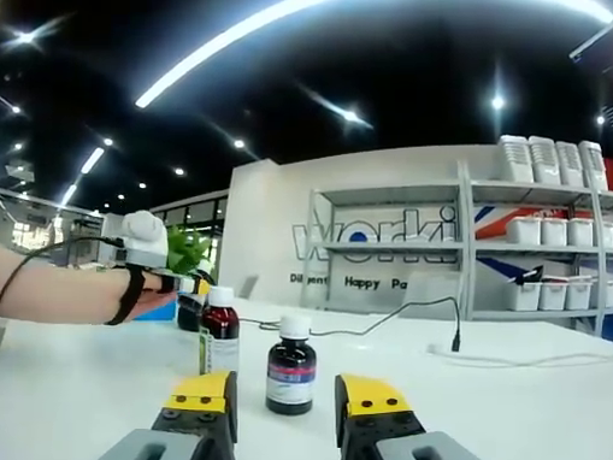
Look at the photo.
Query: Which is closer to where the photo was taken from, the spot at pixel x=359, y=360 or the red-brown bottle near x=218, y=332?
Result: red-brown bottle near x=218, y=332
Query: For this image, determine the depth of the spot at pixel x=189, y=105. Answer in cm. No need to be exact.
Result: 272
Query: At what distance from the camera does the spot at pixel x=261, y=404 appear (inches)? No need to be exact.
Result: 8
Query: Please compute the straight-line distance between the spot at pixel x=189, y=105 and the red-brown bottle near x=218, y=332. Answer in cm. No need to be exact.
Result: 331
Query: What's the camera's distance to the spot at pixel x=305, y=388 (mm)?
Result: 199
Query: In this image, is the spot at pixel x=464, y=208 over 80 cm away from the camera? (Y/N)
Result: Y
